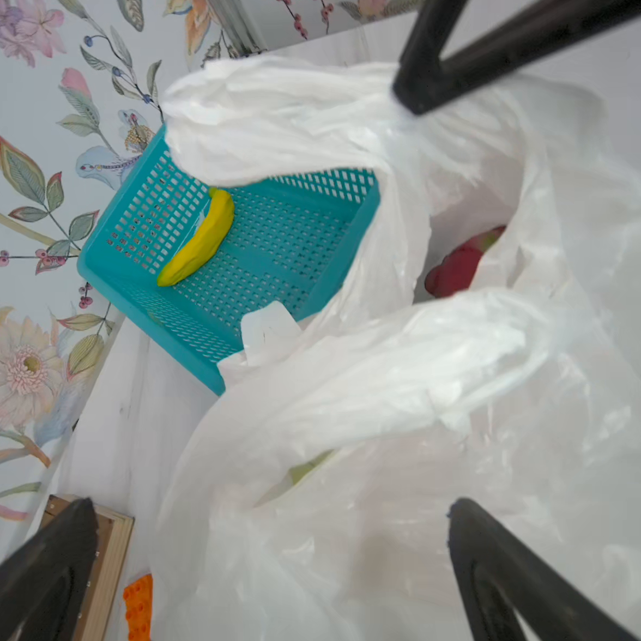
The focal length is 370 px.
**If an object at the centre and the banana at 196,253 were listed from left to right, would the banana at 196,253 be listed before or after the centre object?**
before

**If a tool sits on the left side of the banana at 196,253 in the camera's view and pushes it sideways, will the banana at 196,253 move away from the gripper?**
no

**Scanning this photo from top to bottom, which do you reach first, the banana at 196,253 or the orange block at 138,591?**
the banana

